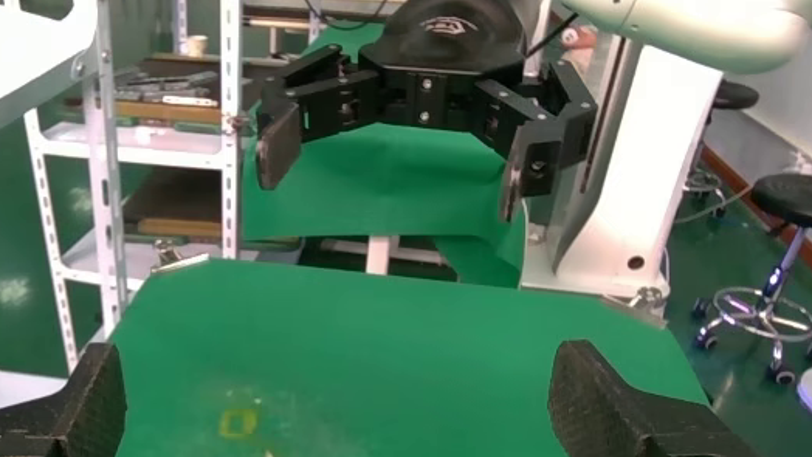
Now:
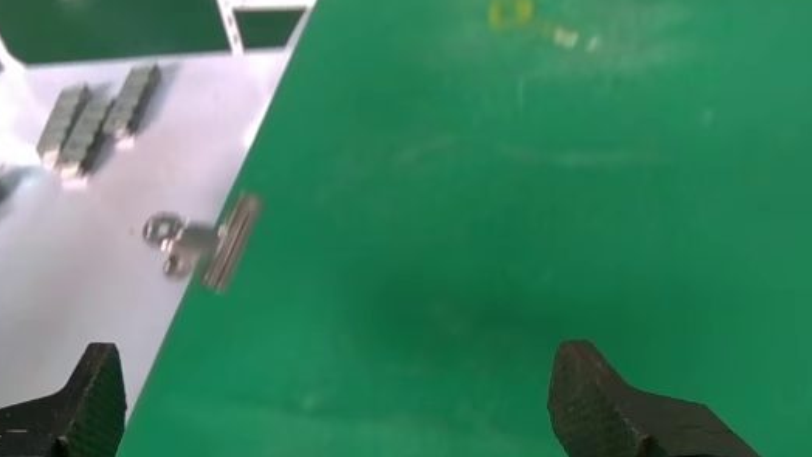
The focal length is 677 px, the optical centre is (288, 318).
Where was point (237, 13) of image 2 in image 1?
[69, 279]
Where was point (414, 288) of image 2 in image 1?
out of view
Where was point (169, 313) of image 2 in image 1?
out of view
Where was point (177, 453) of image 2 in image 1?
out of view
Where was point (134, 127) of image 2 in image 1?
out of view
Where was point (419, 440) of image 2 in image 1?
out of view
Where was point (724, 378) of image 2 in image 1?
out of view
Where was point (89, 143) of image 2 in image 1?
out of view
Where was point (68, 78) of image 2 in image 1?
out of view
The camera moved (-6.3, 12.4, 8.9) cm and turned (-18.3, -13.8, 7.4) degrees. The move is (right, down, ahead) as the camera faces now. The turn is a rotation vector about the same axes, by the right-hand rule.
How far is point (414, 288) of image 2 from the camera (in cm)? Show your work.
Match in image 1: out of view, so can't triangulate
Depth ≈ 35.0 cm
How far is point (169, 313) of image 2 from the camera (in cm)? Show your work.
Match in image 1: out of view, so can't triangulate
Depth ≈ 51.4 cm
